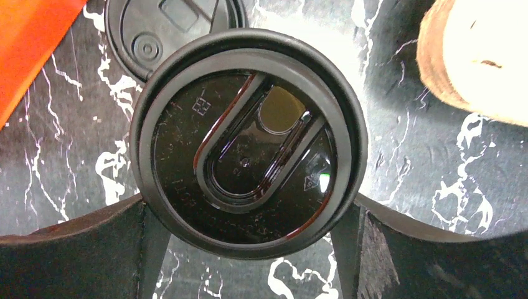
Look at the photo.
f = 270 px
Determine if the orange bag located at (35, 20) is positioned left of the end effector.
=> yes
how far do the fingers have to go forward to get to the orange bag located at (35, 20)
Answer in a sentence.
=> For the fingertips to be even with the orange bag located at (35, 20), the arm must advance 8.6 cm.
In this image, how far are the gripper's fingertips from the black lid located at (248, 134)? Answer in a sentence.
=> Measured from the fingertips, the black lid located at (248, 134) is 5.7 cm away.
